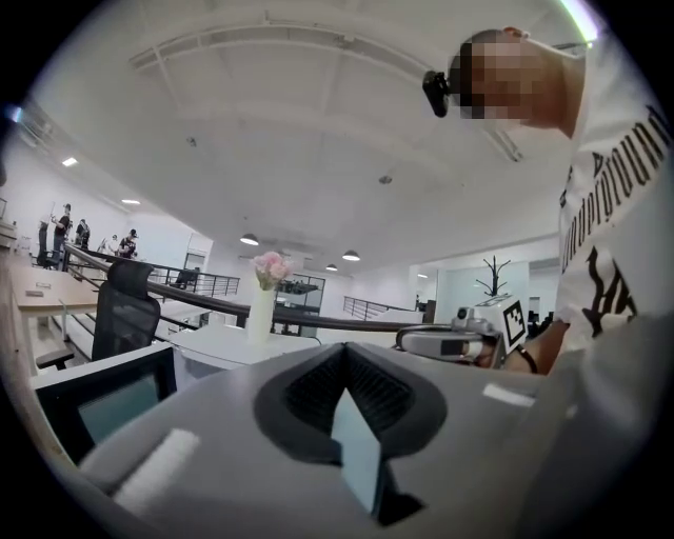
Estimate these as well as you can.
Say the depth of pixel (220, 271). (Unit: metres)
5.110 metres.
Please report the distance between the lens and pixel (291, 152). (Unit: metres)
2.507 metres.
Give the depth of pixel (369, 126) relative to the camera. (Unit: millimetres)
1887 millimetres.
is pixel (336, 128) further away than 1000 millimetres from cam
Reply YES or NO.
YES.
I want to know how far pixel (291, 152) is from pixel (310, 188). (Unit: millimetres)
1103 millimetres.
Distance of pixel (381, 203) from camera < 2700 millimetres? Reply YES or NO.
NO.
